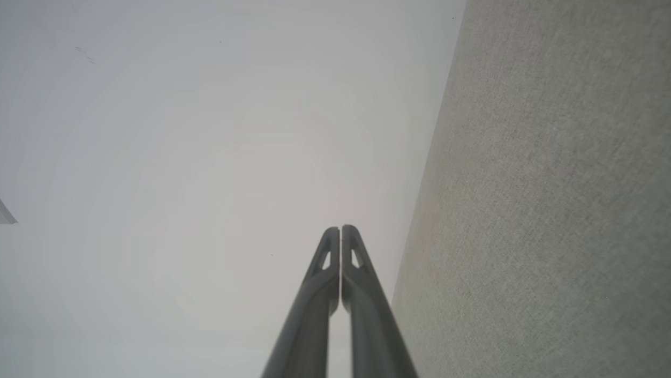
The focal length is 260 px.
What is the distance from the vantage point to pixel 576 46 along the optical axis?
14.2cm

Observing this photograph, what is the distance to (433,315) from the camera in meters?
0.326

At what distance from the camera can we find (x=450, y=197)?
29.2 centimetres

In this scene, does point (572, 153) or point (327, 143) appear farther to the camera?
point (327, 143)

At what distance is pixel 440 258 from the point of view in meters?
0.308

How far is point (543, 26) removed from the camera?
0.545ft

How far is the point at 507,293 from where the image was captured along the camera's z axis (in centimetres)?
19.3

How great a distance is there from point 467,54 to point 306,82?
0.260m

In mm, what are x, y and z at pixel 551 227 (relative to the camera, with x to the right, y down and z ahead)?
(131, 24, 157)

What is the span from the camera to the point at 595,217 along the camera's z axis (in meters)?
0.131

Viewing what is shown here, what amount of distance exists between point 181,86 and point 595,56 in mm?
505

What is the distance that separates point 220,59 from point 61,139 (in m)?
0.349

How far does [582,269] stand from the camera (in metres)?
0.138

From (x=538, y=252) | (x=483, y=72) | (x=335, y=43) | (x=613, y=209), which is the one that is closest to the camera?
(x=613, y=209)

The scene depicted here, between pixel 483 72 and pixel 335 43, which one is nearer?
pixel 483 72

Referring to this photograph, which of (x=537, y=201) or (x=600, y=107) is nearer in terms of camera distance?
(x=600, y=107)

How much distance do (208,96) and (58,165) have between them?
0.349 meters

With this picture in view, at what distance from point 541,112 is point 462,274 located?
6.27 inches

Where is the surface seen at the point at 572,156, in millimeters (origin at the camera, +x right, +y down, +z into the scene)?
(133, -18, 144)

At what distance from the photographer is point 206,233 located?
56.8 centimetres

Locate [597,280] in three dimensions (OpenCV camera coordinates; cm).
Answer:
(13.4, 4.7, 12.9)

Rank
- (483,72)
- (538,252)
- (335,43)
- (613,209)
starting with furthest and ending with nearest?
(335,43), (483,72), (538,252), (613,209)

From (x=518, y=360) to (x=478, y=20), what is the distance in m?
0.298
